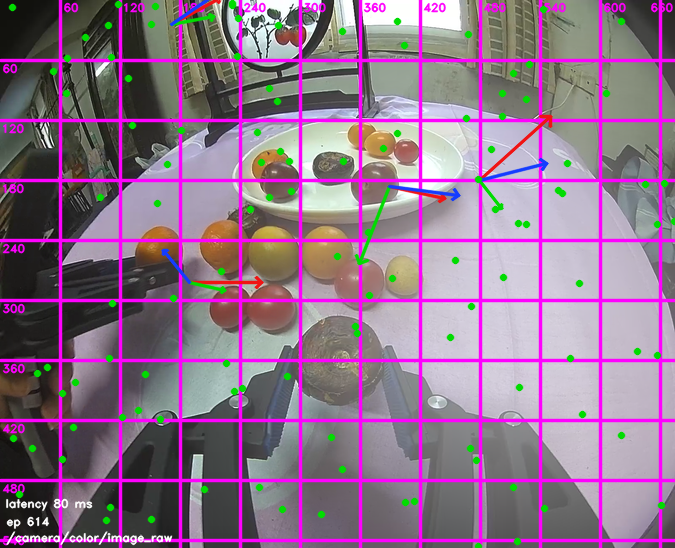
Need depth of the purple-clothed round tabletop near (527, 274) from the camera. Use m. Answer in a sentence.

The purple-clothed round tabletop near (527, 274) is at a depth of 0.169 m.

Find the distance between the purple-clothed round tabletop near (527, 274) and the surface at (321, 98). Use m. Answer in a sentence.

The real-world distance between the purple-clothed round tabletop near (527, 274) and the surface at (321, 98) is approximately 0.464 m.

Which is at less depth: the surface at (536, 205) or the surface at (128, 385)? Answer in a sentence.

Looking at the surface at (536, 205) and the surface at (128, 385), the camera sits closer to the surface at (128, 385).

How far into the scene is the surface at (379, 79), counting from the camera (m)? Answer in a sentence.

The surface at (379, 79) appears at a camera distance of 0.790 m.

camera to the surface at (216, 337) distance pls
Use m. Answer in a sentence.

As far as I can tell, the surface at (216, 337) is 0.170 m from the camera.

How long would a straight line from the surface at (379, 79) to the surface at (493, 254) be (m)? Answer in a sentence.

The straight-line distance between the surface at (379, 79) and the surface at (493, 254) is 1.008 m.

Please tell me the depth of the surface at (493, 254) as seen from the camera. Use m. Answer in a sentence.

From the viewpoint of this photo, the surface at (493, 254) is 0.187 m away.

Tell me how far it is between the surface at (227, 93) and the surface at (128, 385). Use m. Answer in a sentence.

From the surface at (227, 93) to the surface at (128, 385) it is 0.581 m.

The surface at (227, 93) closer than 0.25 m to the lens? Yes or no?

no

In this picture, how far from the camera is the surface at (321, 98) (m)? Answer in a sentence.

The distance from the camera to the surface at (321, 98) is 0.405 m.

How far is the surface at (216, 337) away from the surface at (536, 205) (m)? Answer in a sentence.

Between the surface at (216, 337) and the surface at (536, 205), the distance is 0.332 m.

